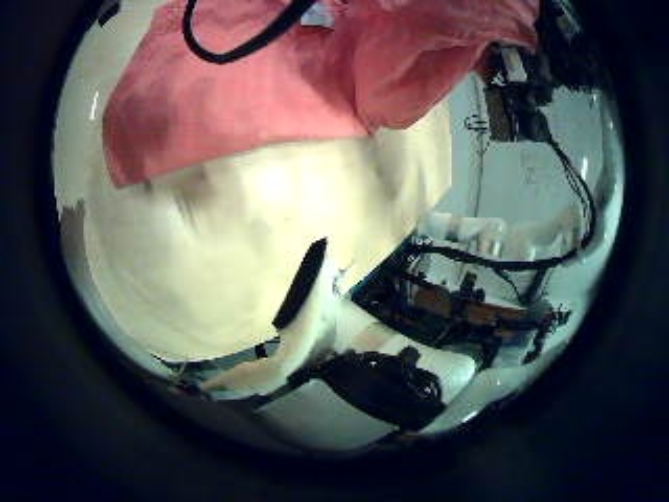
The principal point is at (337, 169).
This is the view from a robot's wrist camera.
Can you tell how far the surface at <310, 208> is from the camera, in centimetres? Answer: 19.4
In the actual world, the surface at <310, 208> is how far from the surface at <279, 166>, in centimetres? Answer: 6.6
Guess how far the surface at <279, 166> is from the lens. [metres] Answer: 0.166
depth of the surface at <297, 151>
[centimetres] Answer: 17.9
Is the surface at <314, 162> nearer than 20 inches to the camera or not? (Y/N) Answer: Y.
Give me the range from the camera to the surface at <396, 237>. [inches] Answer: 13.8
